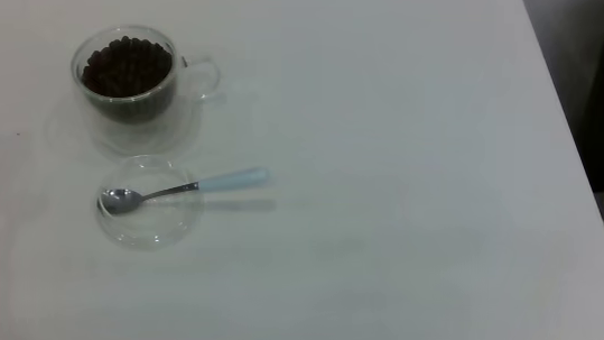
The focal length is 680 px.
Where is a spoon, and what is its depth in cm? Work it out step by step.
Location: (118, 200)
Edge pixels: (101, 203), (266, 179)
Size in pixels = sqrt((266 - 101)**2 + (203 - 179)**2) = 167 px
Actual size ~ 13.9 cm
Depth = focal length * actual size / size in pixels = 680 * 13.9 / 167 = 56.6 cm
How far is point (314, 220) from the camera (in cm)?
55.9
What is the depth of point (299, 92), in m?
0.64
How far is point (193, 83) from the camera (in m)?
0.65
